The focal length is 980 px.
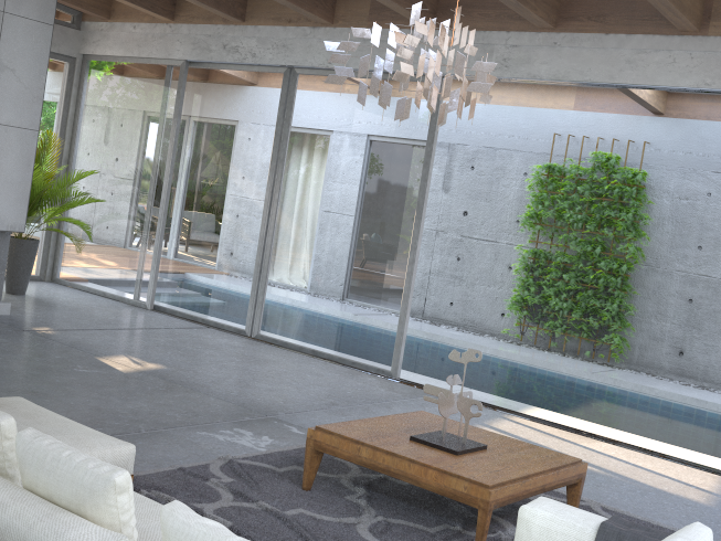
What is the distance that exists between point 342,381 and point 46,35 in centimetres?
412

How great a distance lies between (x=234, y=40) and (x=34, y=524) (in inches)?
310

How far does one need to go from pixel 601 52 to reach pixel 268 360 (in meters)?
3.88

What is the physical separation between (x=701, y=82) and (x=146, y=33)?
6.31m

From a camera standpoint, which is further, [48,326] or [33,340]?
[48,326]

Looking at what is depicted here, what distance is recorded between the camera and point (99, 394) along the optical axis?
6574 millimetres

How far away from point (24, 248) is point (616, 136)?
7.01 m

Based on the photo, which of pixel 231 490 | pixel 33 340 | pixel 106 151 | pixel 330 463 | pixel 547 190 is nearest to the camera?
pixel 231 490

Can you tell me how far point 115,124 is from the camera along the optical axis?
1122 cm

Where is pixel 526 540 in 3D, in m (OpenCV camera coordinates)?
(0.62, 1.01, 3.69)

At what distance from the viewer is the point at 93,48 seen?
1143cm

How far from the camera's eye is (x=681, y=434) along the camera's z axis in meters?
8.59

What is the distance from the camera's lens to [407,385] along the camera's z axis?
28.1 feet

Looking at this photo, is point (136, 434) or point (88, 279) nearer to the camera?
point (136, 434)

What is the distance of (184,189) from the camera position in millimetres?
10601

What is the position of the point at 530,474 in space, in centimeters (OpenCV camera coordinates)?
(83, 100, 481)

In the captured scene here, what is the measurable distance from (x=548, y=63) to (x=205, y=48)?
403 centimetres

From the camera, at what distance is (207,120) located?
10.4 meters

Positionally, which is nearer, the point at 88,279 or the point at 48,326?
the point at 48,326

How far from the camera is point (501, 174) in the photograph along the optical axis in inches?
509

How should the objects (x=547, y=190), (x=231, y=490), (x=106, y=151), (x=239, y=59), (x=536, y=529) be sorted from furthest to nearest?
(x=547, y=190) → (x=106, y=151) → (x=239, y=59) → (x=231, y=490) → (x=536, y=529)

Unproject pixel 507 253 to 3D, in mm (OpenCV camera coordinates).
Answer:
(1931, -227, 12838)

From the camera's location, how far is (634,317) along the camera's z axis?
11.8m
